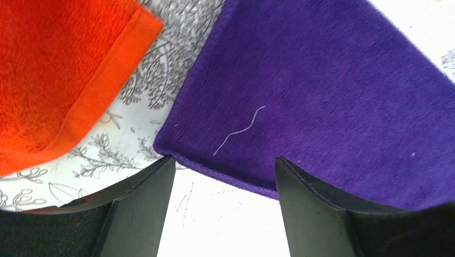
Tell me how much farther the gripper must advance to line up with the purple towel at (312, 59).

Close to 46 millimeters.

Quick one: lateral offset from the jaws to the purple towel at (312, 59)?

Estimate: 55 millimeters to the right.

